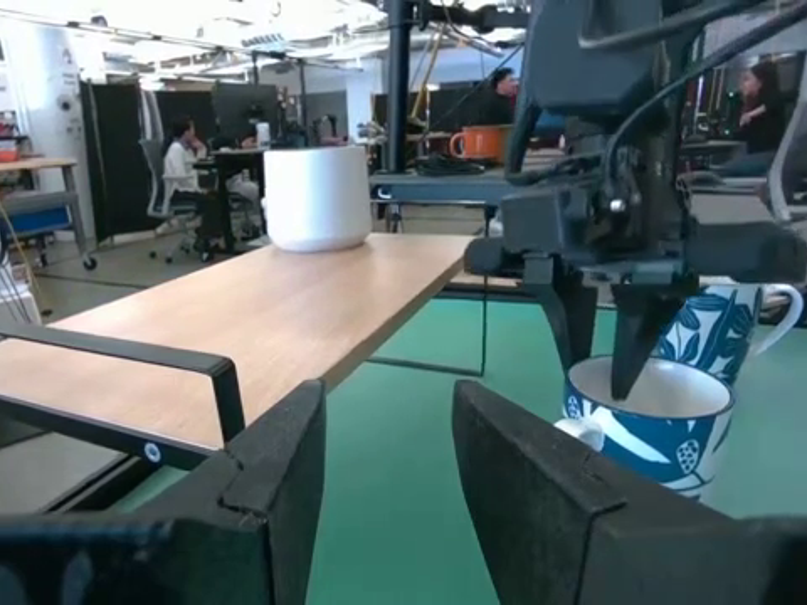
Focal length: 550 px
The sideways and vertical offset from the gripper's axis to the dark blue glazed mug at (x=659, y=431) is 146mm right and 92mm down.
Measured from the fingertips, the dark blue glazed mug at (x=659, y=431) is 218mm away.
